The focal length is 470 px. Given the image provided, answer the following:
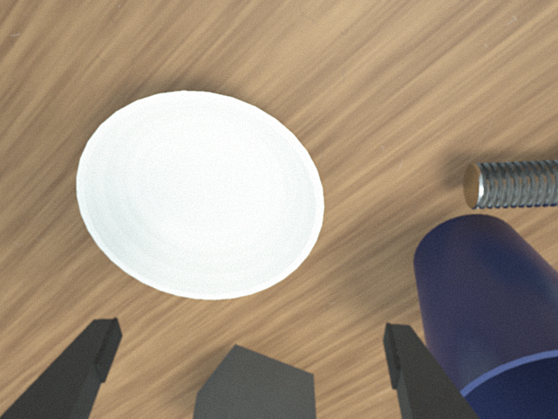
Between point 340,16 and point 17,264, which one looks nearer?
point 340,16

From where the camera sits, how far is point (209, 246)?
225 millimetres

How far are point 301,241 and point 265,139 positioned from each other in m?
0.047

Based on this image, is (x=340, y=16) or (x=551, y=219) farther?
(x=551, y=219)

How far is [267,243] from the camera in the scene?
0.218 m

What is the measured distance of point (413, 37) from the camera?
0.177m

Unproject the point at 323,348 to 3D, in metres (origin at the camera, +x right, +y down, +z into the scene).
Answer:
(0.026, 0.082, 0.274)

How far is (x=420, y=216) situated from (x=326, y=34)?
9.6 centimetres

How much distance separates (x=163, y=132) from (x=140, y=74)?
0.024 m

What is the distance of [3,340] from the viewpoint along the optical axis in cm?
27.3

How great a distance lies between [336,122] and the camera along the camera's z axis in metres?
0.197

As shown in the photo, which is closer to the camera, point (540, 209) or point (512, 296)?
point (512, 296)

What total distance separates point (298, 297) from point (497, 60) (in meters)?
0.146

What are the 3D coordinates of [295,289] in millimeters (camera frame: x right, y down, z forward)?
(9, 42, 249)

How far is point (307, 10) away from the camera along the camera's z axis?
0.566ft

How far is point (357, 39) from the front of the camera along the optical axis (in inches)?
7.01

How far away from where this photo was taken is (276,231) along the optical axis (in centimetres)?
21.5
